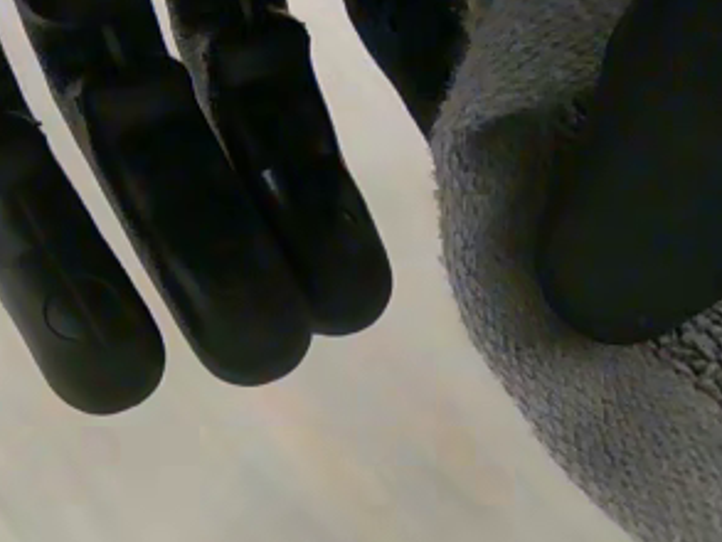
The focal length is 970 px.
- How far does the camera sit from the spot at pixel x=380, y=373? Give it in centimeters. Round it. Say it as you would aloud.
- fifty-one centimetres
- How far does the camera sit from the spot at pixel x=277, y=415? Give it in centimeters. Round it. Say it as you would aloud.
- fifty-two centimetres
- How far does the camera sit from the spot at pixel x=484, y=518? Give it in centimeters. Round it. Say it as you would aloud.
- forty-eight centimetres
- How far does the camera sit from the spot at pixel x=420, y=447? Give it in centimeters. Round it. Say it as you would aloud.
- fifty centimetres
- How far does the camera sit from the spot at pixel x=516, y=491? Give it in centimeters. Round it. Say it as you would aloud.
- forty-nine centimetres
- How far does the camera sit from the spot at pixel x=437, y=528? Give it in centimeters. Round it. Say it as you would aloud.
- forty-nine centimetres
